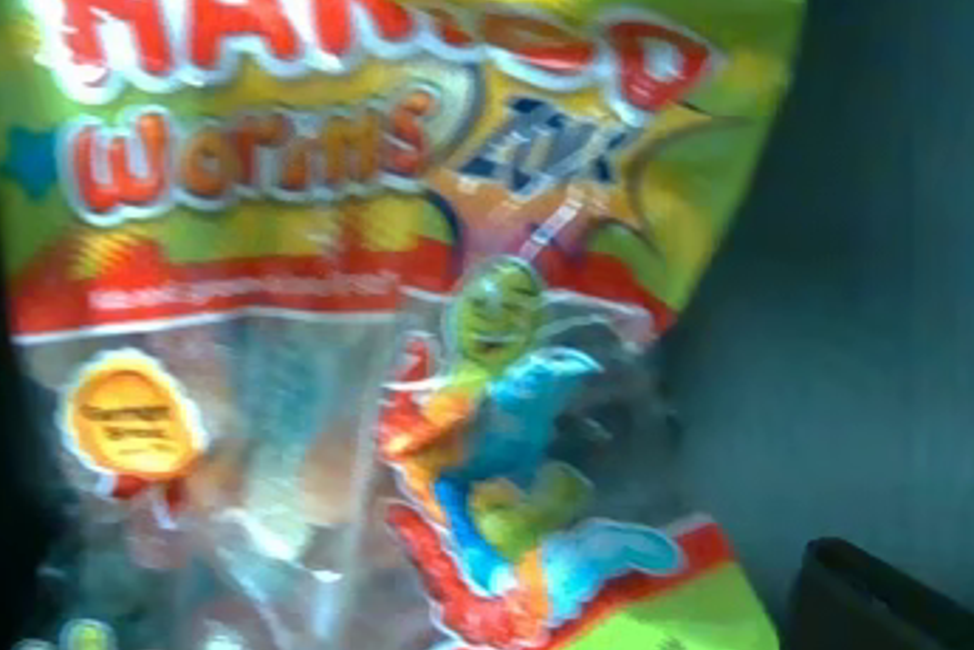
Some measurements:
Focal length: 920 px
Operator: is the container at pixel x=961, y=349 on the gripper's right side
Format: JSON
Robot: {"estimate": true}
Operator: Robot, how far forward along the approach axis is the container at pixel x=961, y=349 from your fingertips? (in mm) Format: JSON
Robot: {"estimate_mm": 79}
